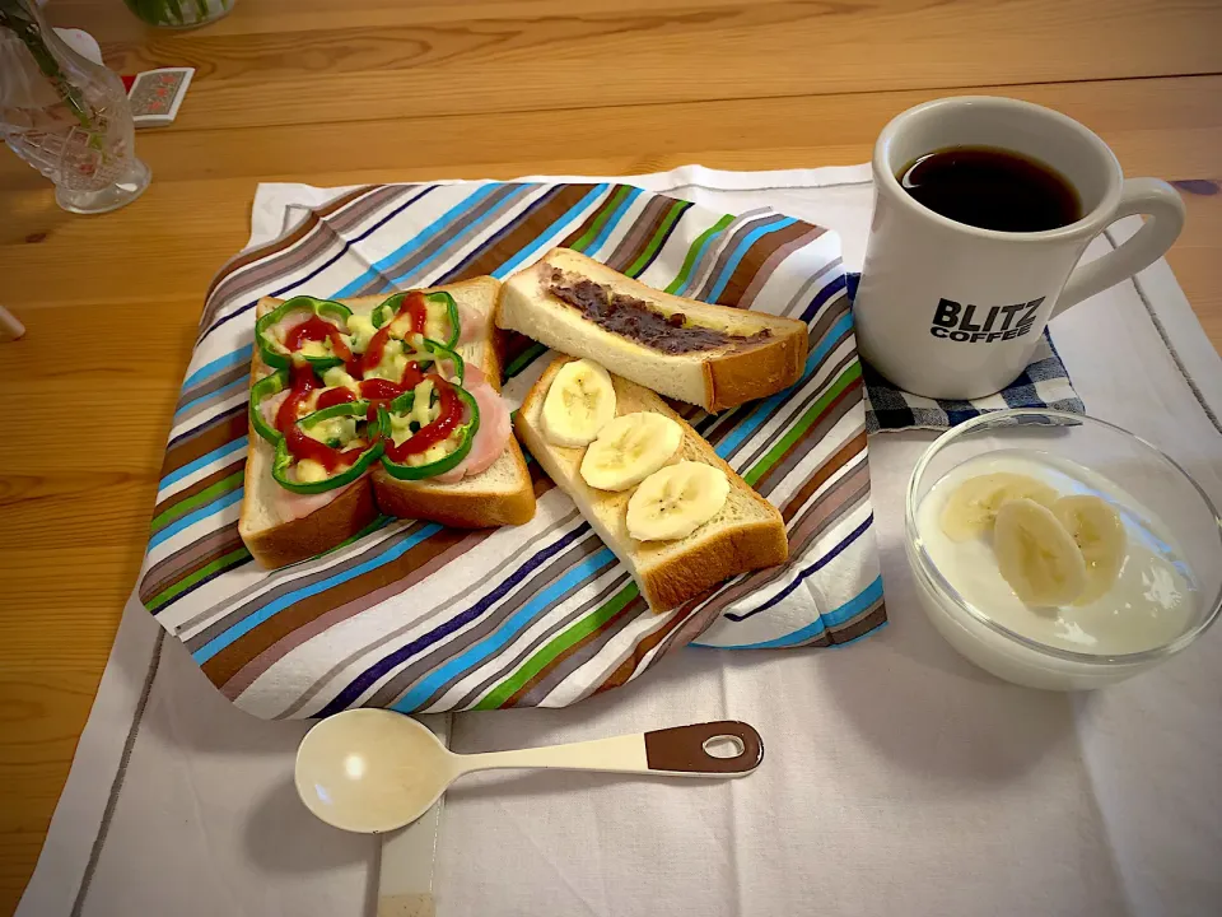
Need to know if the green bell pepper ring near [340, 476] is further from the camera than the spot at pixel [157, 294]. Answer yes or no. no
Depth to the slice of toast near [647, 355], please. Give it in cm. 41
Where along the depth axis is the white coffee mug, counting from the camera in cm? 36
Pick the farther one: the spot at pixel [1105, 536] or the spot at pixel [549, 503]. spot at pixel [549, 503]
